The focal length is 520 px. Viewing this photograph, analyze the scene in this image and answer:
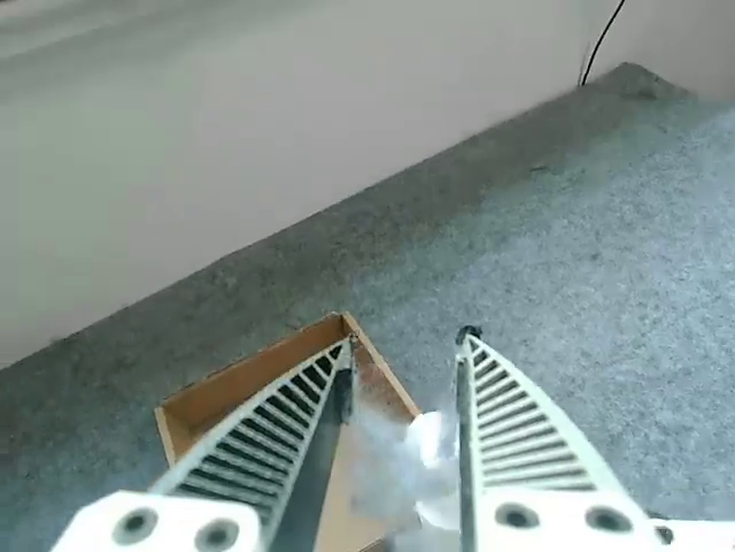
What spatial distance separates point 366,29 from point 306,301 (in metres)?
0.25

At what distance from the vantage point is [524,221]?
0.50 meters

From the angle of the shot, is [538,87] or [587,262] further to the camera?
[538,87]

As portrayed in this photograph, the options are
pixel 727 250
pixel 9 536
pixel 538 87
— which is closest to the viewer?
pixel 9 536

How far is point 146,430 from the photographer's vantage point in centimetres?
39.8

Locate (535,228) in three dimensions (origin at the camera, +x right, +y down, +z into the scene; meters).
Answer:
(0.161, -0.046, 0.495)

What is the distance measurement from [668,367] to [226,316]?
1.175 ft

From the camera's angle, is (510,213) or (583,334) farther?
(510,213)

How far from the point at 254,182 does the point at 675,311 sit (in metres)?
0.38

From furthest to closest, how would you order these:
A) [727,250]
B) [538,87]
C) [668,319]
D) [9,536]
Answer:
[538,87] → [727,250] → [668,319] → [9,536]

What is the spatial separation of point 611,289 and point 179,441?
35.7 centimetres

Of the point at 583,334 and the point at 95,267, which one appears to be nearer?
the point at 583,334

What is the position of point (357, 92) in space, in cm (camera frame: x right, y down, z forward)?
(-0.9, -17.4, 49.3)

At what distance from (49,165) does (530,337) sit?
0.39 m

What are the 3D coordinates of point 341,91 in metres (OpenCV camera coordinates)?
(-0.024, -0.171, 0.483)

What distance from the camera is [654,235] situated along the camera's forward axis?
1.541 feet

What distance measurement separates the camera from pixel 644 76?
653 mm

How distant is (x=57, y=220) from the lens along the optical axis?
0.41 metres

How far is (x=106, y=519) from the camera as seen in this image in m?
0.07

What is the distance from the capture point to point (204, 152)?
1.463ft

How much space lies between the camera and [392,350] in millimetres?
420

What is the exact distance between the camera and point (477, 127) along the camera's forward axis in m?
0.61
